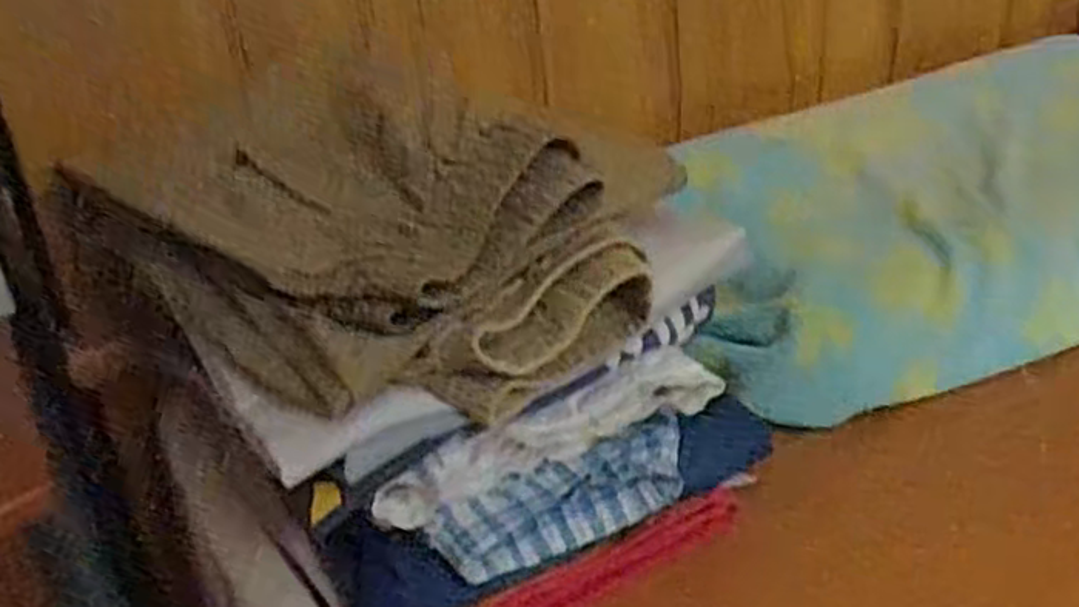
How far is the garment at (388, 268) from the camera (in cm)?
56.2
